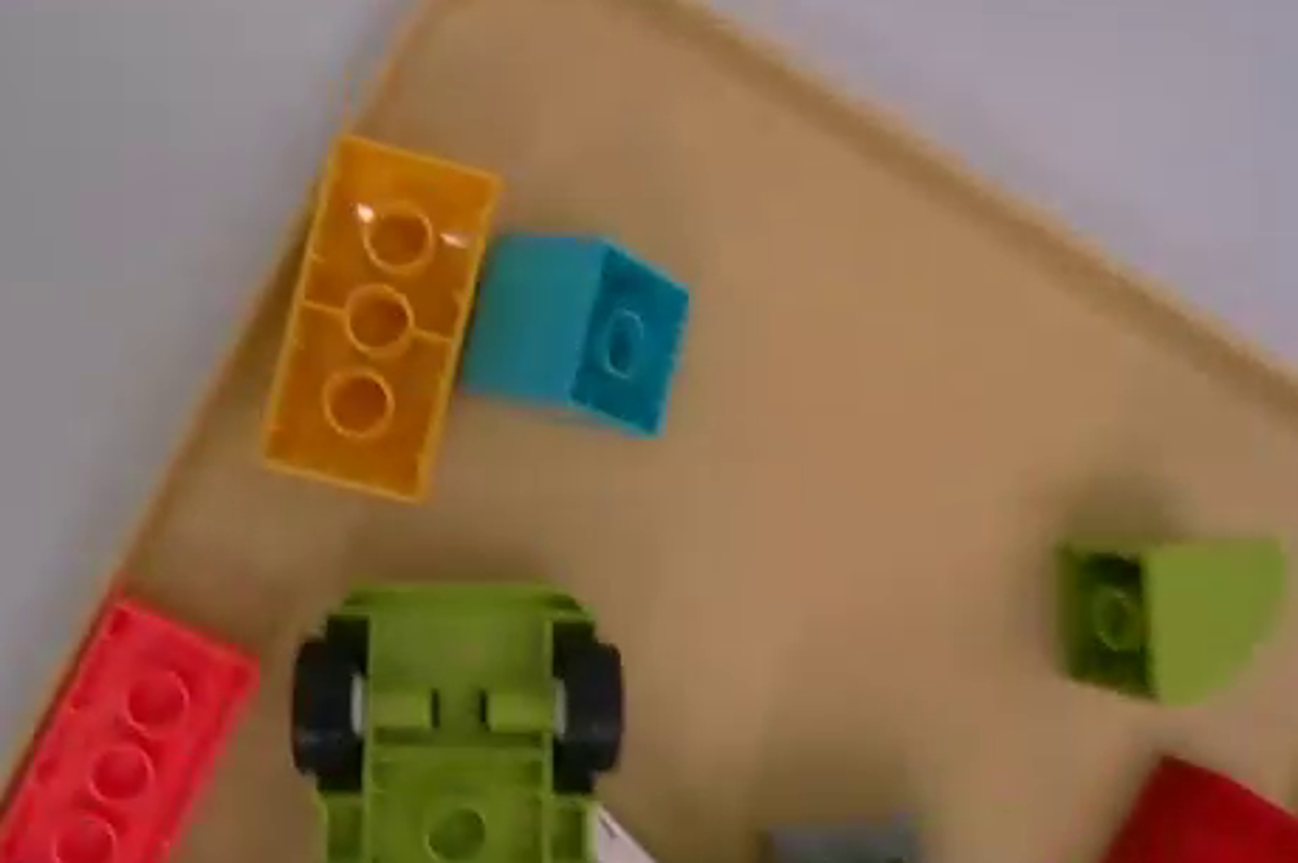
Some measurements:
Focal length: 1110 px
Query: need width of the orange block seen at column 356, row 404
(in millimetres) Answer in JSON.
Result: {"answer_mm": 32}
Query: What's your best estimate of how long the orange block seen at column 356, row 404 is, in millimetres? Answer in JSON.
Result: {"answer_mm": 66}
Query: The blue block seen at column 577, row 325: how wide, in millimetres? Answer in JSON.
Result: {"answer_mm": 43}
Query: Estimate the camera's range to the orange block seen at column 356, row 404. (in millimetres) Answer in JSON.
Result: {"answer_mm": 215}
